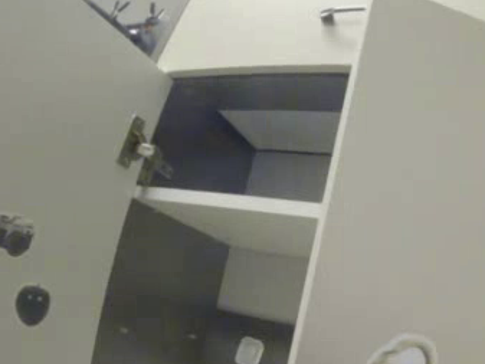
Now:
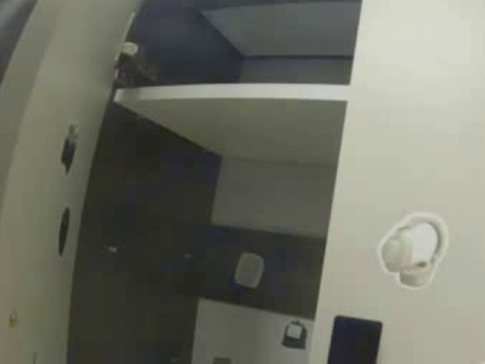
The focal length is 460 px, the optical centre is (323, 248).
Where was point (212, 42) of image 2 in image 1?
[225, 136]
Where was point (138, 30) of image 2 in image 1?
[159, 130]
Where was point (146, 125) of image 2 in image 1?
[163, 219]
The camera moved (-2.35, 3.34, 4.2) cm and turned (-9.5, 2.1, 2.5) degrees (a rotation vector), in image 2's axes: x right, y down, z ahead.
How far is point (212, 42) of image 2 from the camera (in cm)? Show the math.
In image 1: (225, 136)
Lens distortion: too large to triangulate
Depth: about 54.0 cm
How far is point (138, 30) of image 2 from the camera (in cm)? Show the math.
In image 1: (159, 130)
Lens distortion: too large to triangulate
Depth: about 39.0 cm
